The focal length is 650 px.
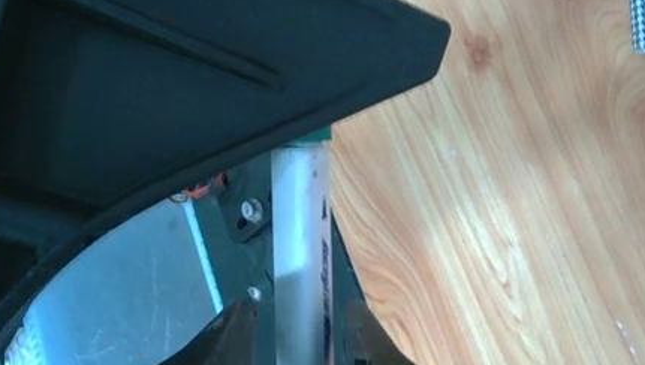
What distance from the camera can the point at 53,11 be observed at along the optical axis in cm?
11.0

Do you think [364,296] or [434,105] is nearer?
[434,105]

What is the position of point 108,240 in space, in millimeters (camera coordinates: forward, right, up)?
(549, -183, -50)

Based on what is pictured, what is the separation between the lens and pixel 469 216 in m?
0.286

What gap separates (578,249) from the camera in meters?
0.248

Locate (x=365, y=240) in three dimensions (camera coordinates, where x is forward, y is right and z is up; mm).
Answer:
(332, 22, -30)

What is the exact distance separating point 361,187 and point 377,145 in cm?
2.4

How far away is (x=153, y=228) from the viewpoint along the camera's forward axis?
0.491 m

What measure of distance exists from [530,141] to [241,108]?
17.4 cm

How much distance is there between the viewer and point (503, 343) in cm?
27.2

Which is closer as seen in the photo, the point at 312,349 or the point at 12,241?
the point at 12,241

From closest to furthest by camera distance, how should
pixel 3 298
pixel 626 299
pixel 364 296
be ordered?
pixel 3 298, pixel 626 299, pixel 364 296

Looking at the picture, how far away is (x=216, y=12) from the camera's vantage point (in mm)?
119

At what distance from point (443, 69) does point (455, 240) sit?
78 mm

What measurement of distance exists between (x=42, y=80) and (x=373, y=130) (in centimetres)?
23.0

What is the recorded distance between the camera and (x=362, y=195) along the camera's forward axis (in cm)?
33.4

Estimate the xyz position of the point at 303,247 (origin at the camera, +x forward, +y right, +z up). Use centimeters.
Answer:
(14.0, -0.4, -1.4)

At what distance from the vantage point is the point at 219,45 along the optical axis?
0.119m

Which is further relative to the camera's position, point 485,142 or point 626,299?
point 485,142

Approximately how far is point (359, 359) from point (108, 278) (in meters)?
0.490

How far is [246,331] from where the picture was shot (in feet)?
0.418

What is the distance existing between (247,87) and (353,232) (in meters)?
0.224

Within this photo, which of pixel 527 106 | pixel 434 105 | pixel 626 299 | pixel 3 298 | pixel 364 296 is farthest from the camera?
pixel 364 296
